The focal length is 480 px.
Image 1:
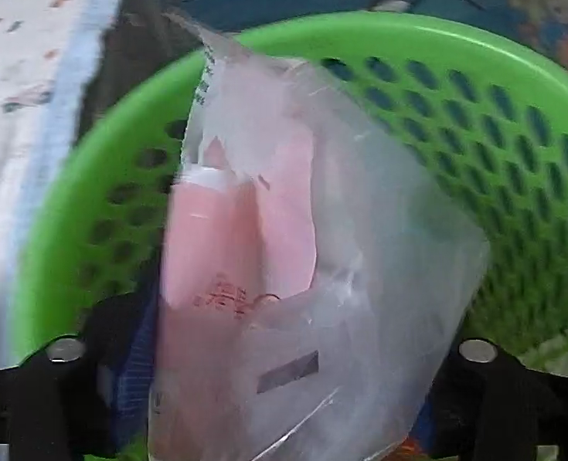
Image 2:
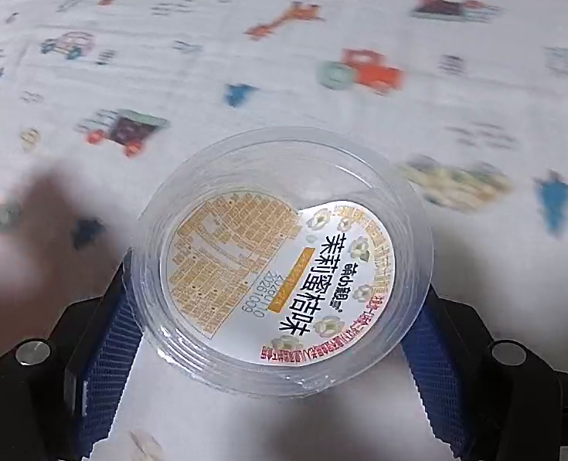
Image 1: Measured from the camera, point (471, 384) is 0.078 m away.
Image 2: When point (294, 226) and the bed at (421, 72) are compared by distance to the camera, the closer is point (294, 226).
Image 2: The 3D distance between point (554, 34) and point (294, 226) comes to 0.235 m.
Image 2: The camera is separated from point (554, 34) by 0.238 m.
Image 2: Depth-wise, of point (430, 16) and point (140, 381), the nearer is point (140, 381).
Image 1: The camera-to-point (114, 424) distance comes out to 0.072 m.
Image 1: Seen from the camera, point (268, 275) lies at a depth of 0.103 m.
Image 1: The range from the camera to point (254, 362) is 0.093 m.
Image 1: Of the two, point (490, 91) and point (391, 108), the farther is point (391, 108).
